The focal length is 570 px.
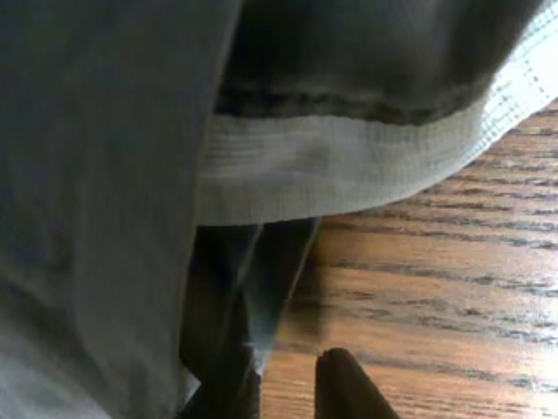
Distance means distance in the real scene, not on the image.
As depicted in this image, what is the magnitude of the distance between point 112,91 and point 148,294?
39mm

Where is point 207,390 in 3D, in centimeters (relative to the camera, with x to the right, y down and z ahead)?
(-0.9, 2.4, 7.7)

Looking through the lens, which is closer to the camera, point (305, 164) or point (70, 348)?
point (305, 164)

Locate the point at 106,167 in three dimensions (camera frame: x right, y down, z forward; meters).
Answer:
(-0.030, -0.007, 0.099)

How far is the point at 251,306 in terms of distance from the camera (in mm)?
107

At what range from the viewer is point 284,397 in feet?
0.392

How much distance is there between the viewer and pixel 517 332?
0.099m

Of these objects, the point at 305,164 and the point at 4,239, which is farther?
the point at 4,239

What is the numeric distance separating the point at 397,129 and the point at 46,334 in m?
0.088

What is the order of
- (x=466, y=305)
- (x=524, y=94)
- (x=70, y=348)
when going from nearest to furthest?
(x=524, y=94) → (x=466, y=305) → (x=70, y=348)

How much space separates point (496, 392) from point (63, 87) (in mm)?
94

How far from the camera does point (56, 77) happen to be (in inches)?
3.69

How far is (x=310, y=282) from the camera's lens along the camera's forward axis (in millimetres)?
104

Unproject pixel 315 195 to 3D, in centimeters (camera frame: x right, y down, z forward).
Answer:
(0.6, -0.2, 9.3)

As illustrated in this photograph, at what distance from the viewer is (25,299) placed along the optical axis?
0.120 m

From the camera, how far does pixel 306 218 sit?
0.096 metres

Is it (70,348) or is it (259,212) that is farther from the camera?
(70,348)

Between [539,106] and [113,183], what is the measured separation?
70 mm

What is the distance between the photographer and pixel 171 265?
0.104 metres

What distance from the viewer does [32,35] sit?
0.091 meters

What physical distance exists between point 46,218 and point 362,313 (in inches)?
2.45

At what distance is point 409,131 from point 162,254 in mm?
49

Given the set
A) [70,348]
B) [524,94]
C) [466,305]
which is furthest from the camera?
[70,348]
